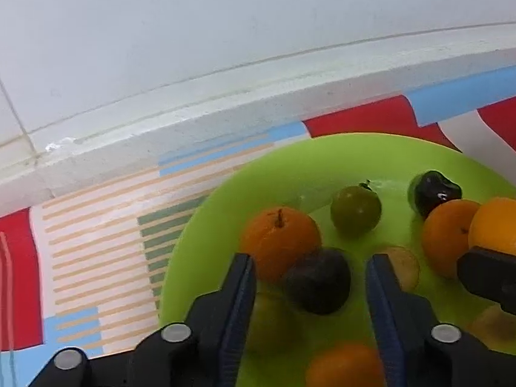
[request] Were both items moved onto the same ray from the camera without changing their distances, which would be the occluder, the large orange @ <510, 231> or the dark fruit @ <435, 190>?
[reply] the large orange
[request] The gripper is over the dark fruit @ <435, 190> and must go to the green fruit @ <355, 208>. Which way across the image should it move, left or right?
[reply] left
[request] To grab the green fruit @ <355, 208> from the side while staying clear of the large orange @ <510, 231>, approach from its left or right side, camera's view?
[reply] left
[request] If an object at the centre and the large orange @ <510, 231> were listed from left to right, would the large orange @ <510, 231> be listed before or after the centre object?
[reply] after
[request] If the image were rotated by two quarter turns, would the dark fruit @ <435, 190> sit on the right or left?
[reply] left
